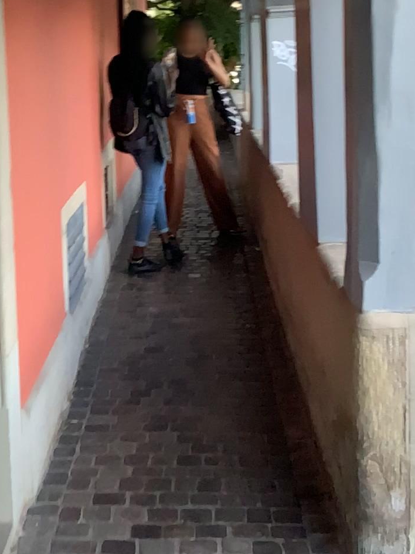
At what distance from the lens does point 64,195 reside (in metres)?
3.97

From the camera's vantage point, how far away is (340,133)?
98.5 inches

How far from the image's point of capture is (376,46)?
95.2 inches

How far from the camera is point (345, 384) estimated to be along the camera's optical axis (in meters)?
2.65

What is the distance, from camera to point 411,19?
2.40 meters

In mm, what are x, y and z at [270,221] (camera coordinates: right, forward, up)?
(274, 4082, 241)

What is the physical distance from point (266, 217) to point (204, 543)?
1.61 meters

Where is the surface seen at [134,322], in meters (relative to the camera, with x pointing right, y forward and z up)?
(-0.39, 5.05, -0.24)

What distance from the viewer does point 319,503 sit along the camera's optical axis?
3.14 meters

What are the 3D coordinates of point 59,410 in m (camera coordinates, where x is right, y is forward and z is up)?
(-0.60, 3.83, -0.53)

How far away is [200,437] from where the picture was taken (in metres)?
3.63

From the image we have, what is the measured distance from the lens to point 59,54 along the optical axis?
378 cm

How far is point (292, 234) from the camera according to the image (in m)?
3.93
